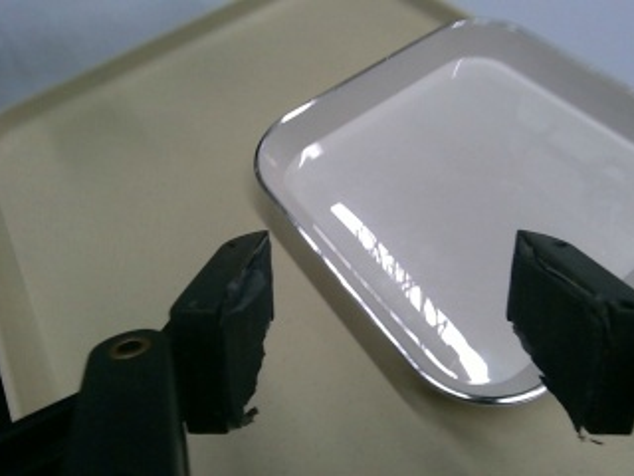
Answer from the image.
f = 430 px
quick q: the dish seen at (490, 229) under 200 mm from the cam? yes
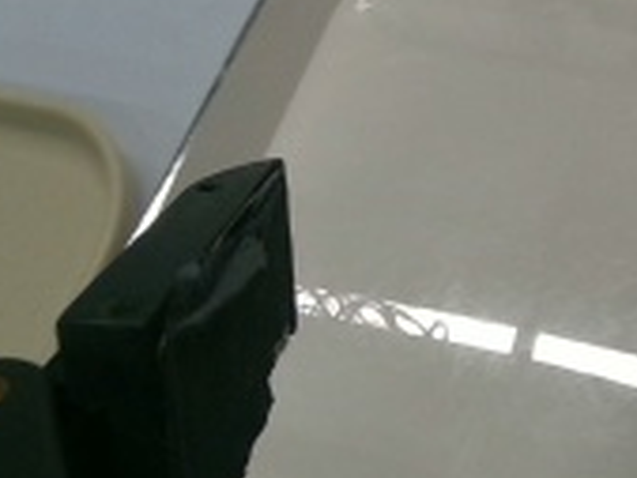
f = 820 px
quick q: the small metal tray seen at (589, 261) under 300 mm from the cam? yes
